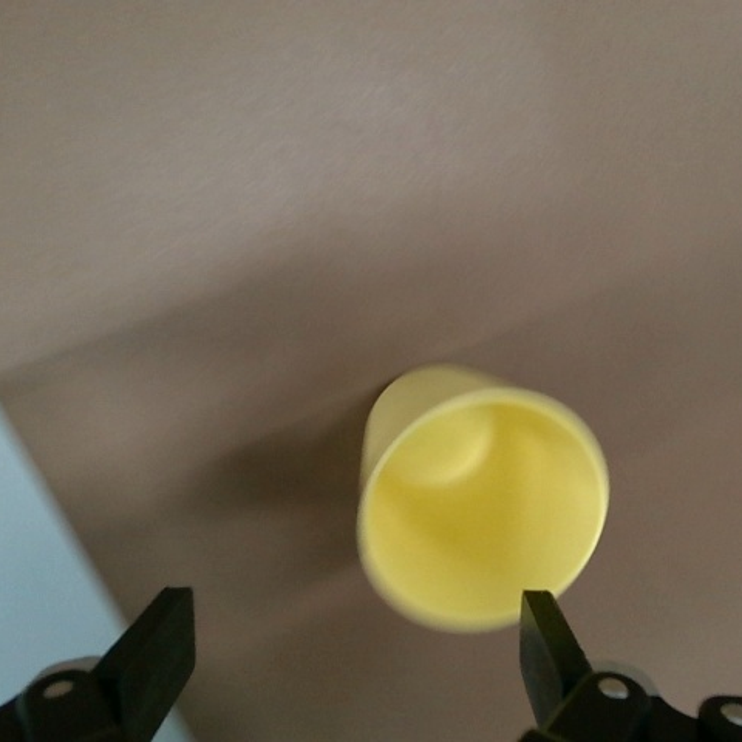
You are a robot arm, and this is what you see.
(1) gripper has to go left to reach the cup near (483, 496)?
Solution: Nope
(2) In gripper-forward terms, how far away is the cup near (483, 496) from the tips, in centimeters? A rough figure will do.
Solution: Still 8 cm.
